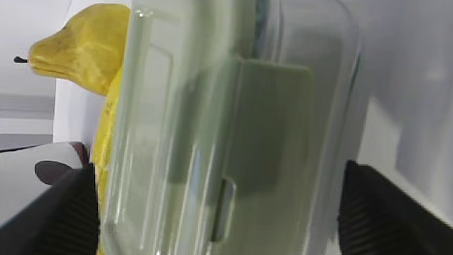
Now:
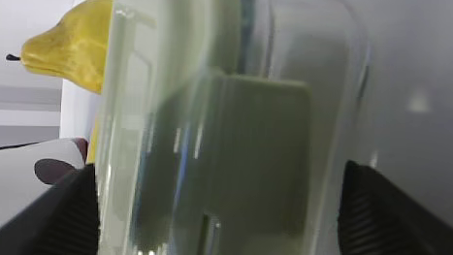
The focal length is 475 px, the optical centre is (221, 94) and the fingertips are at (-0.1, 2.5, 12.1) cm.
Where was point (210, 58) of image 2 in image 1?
[231, 46]
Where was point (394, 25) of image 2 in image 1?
[381, 21]
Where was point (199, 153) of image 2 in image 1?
[219, 126]
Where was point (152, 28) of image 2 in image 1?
[175, 24]
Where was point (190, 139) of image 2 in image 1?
[212, 114]
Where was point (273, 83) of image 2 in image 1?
[282, 67]
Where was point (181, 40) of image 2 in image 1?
[205, 31]
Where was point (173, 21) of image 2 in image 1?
[196, 17]
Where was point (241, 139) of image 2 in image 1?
[254, 114]
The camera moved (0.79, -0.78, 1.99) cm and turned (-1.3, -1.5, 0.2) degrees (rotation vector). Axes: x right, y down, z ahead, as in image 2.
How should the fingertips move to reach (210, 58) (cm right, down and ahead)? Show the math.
In image 1: (231, 46)
Lens distortion: small
Without the rotation = (231, 46) rotated by (1.3, 1.5, -0.2) degrees = (243, 35)
Parallax in x = 243 − 210 = 33 px
Pixels from centre = 243 − 221 = 22 px
Depth = (focal length × move right − pixels from centre × move ahead) / parallax = (475 × 0.79 − 22 × 1.99) / 33 = (375.25 − 43.78) / 33 = 331.47 / 33 = 10.0 cm
Right of the camera = (x − centre x) × depth / focal length = (210 − 221) × 10.0 / 475 = -0.2 cm
Down from the camera = (y − centre y) × depth / focal length = (58 − 94) × 10.0 / 475 = -0.8 cm
Offset = (right, down, depth) − fingertips = (-0.2, -0.8, 10.0) − (-0.1, 2.5, 12.1) = (-0.1, -3.3, -2.1) cm
If I closed now, would that point be between the fingertips? no
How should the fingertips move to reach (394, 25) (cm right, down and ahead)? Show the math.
In image 1: (381, 21)
Lens distortion: small
Without the rotation = (381, 21) rotated by (1.3, 1.5, -0.2) degrees = (395, 9)
Parallax in y = 9 − 25 = -16 px
Pixels from centre = 9 − 94 = -85 px
Depth = (focal length × move down − pixels from centre × move ahead) / parallax = (475 × (-0.78) − (-85) × 1.99) / (-16) = (-370.5 − (-169.15)) / (-16) = -201.35 / (-16) = 12.6 cm
Right of the camera = (x − centre x) × depth / focal length = (394 − 221) × 12.6 / 475 = 4.6 cm
Down from the camera = (y − centre y) × depth / focal length = (25 − 94) × 12.6 / 475 = -1.8 cm
Offset = (right, down, depth) − fingertips = (4.6, -1.8, 12.6) − (-0.1, 2.5, 12.1) = (4.7, -4.3, 0.5) cm
If I closed now, would that point be between the fingertips? no
